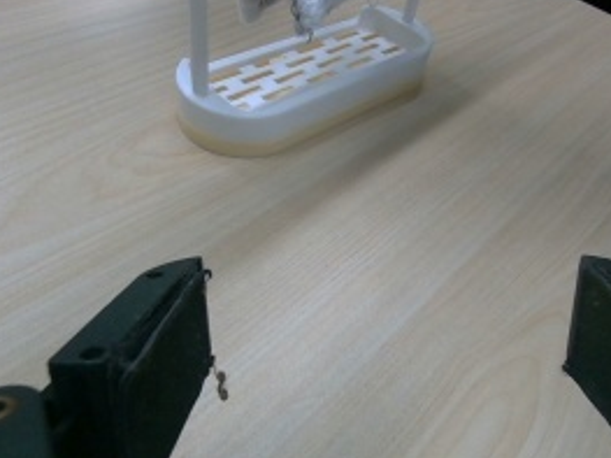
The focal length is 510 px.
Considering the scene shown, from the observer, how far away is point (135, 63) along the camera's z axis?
30.0 centimetres

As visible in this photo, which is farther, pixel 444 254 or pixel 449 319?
pixel 444 254

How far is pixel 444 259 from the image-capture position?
22.4cm

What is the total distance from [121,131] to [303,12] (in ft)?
0.397

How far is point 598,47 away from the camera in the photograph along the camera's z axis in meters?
0.392

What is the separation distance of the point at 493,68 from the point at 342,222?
19.6cm

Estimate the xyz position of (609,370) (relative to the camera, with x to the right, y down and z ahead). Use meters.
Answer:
(0.050, 0.023, 0.077)

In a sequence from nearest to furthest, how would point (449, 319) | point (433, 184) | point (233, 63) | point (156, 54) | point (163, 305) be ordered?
point (163, 305)
point (449, 319)
point (433, 184)
point (233, 63)
point (156, 54)

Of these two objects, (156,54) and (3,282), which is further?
(156,54)

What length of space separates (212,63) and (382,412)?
203mm

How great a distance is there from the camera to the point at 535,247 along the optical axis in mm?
235

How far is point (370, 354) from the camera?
0.615 ft

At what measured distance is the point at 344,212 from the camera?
0.779ft

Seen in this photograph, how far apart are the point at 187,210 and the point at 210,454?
0.351ft

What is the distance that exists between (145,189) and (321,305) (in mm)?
97

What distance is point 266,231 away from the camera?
0.225m

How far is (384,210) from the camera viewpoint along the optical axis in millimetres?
241

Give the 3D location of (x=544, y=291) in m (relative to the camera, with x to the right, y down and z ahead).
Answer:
(0.108, 0.028, 0.217)

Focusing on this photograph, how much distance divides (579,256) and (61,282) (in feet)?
0.748

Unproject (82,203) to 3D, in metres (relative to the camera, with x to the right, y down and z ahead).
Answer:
(-0.095, -0.011, 0.225)

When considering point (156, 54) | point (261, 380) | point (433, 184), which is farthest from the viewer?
point (156, 54)

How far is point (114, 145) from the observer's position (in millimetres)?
252

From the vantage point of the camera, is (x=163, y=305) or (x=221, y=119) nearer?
(x=163, y=305)
